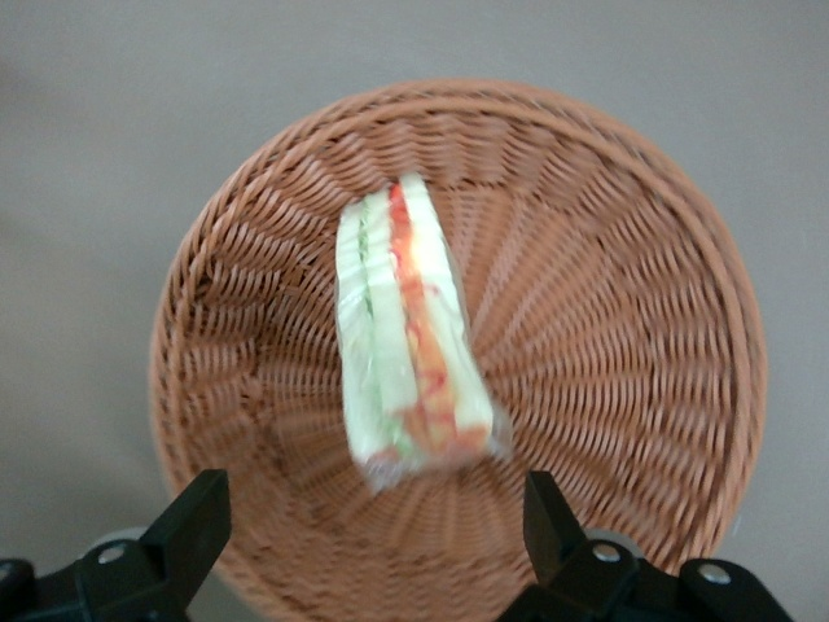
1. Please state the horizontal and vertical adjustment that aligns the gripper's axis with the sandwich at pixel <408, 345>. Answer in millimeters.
To center the sandwich at pixel <408, 345> on the tool axis, the gripper moves 9 millimeters to the right and 40 millimeters up.
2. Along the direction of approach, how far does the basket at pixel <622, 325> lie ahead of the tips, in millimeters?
The fingertips would draw even with the basket at pixel <622, 325> after a forward move of 115 millimeters.
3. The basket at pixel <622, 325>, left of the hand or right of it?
With the gripper as reference, the basket at pixel <622, 325> sits to the right.
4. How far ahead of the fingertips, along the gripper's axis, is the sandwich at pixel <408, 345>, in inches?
For the fingertips to be even with the sandwich at pixel <408, 345>, the arm must advance 0.8 inches.
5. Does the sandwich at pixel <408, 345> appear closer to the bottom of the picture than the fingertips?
No.
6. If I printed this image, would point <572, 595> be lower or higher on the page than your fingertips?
Point <572, 595> is lower in the image.
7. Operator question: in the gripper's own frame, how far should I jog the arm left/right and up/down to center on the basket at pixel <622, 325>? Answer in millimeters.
The sideways and vertical offset from the gripper's axis to the basket at pixel <622, 325> is 124 millimeters to the right and 29 millimeters up.
